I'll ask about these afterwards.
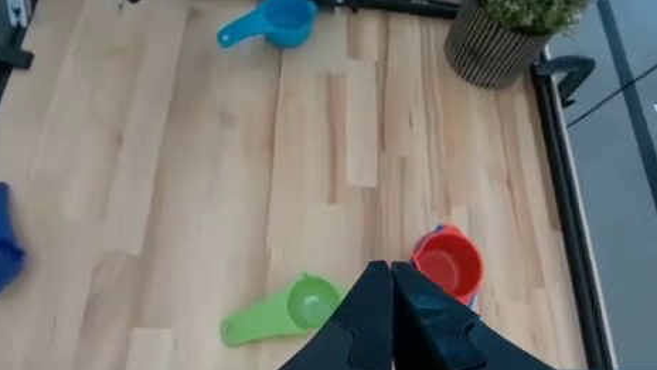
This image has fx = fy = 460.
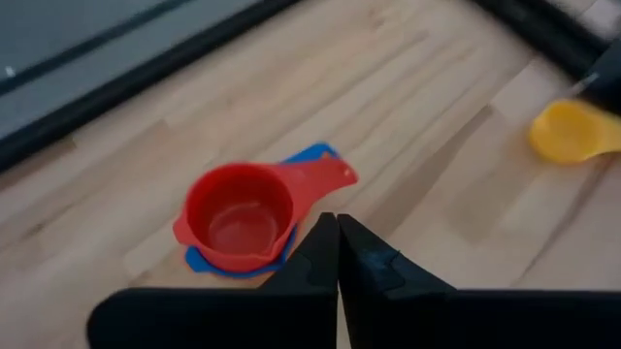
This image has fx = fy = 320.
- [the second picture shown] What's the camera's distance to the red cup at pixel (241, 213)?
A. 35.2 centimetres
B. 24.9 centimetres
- B.
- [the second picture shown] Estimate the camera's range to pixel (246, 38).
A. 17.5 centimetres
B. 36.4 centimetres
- B.
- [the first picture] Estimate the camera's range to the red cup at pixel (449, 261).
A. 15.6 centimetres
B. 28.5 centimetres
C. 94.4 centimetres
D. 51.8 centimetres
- D.
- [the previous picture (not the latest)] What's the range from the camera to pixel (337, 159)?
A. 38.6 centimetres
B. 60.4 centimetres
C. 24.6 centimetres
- B.
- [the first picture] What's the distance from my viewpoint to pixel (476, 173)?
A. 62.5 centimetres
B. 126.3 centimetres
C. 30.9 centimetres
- A.
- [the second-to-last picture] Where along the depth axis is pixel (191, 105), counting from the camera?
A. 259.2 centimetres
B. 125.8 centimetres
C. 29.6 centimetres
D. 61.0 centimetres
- D.
